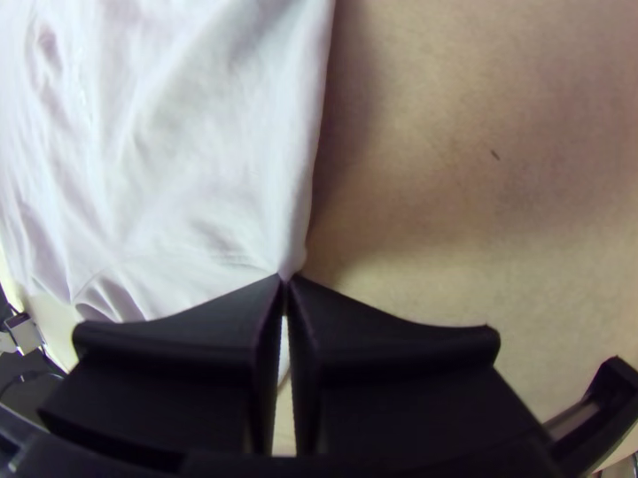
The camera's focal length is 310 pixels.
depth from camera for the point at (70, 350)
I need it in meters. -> 0.295 meters from the camera.
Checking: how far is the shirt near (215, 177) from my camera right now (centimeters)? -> Around 11.8 centimeters.
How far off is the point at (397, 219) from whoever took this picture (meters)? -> Close to 0.106 meters.
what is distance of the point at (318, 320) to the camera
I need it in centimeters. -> Estimated at 6.0 centimeters.
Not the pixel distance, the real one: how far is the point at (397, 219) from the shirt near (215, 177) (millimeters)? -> It comes to 74 millimeters.
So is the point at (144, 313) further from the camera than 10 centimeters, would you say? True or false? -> True
